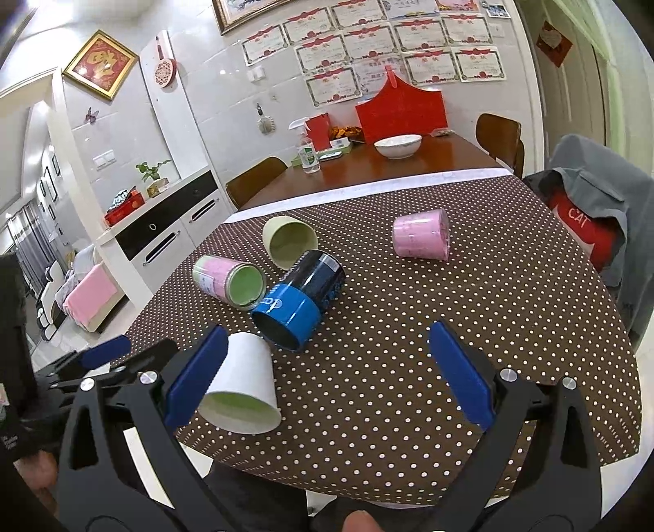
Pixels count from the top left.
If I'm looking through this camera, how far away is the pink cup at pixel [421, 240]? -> Around 0.299 metres
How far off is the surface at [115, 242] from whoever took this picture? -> Around 0.920 metres
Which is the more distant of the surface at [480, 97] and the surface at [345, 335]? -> The surface at [480, 97]
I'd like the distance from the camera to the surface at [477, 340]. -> Around 0.206 metres
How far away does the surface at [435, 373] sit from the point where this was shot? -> Around 0.197 metres
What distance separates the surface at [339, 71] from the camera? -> Around 1.095 metres
